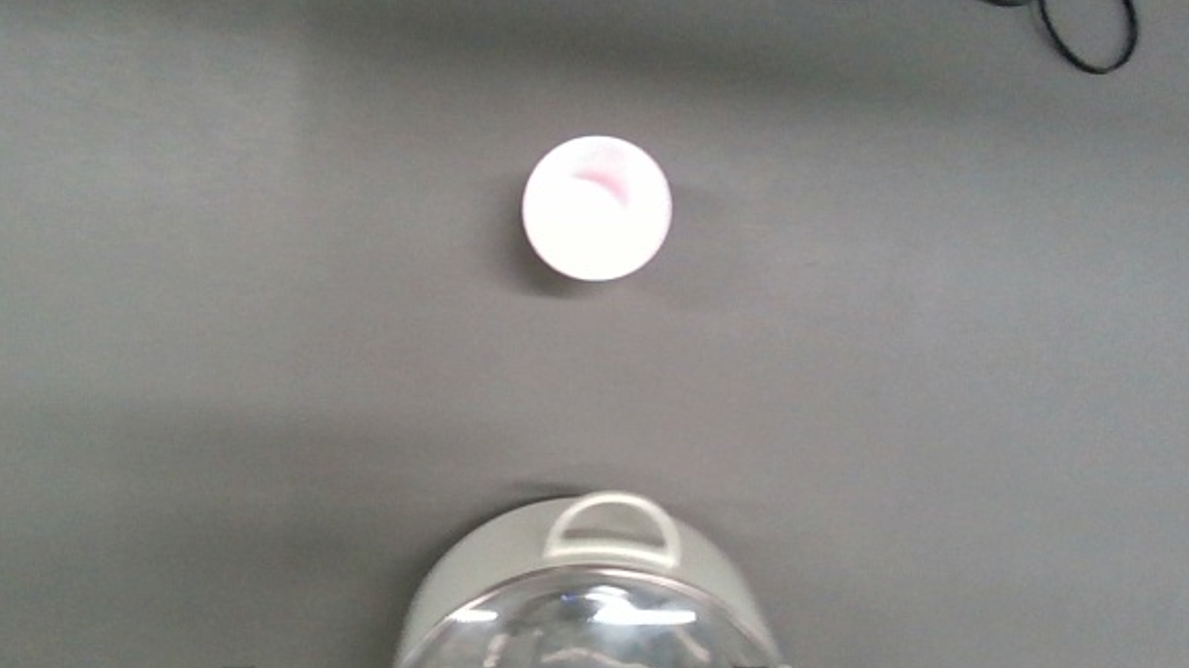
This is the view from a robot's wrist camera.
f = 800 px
### how wide would u say the cup at [594, 207] is
0.087 m

### From the camera, how far is the cup at [594, 207]?
0.511 m

